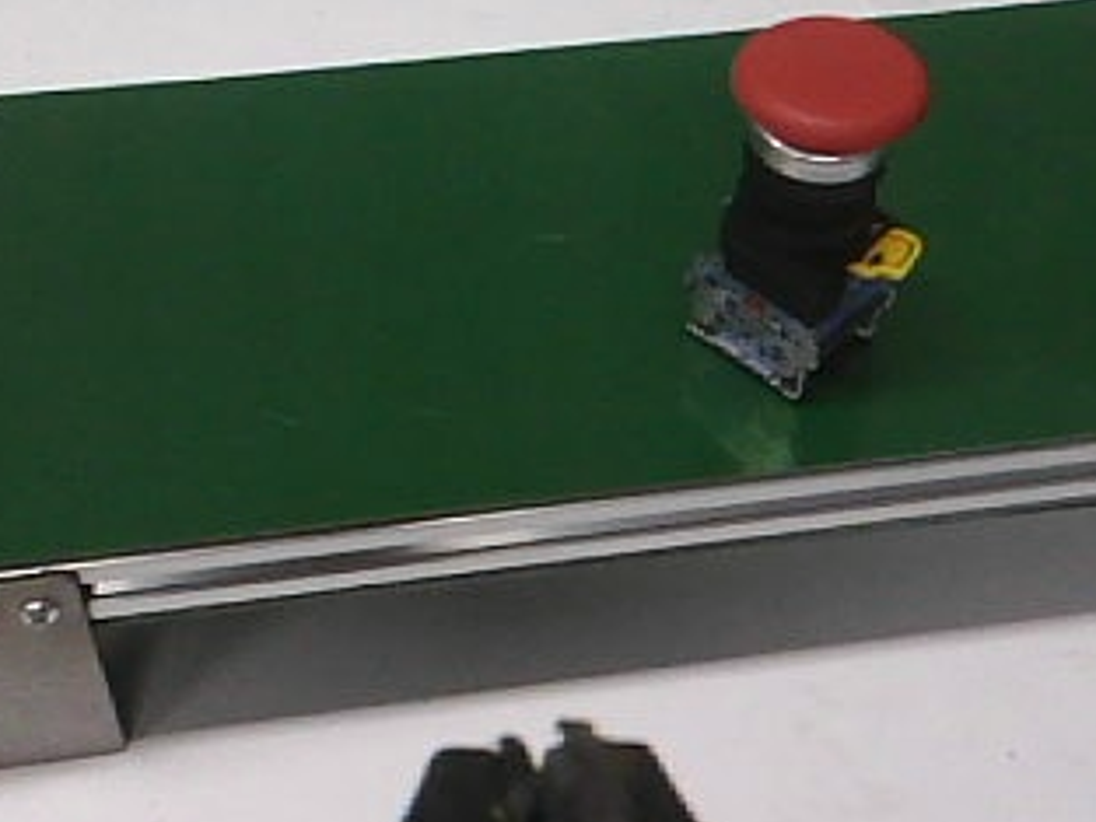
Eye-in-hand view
The width of the red button at (828, 85) is 4cm.
